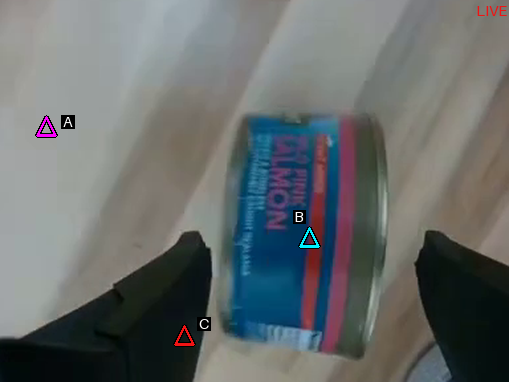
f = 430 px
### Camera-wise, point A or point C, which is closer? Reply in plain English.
In this photo, of point A and point C, the one closer to the camera is point C.

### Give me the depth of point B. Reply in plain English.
The camera's distance to point B comes out to 4.6 in.

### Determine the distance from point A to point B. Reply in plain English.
Point A and point B sit about 5.2 in from each other.

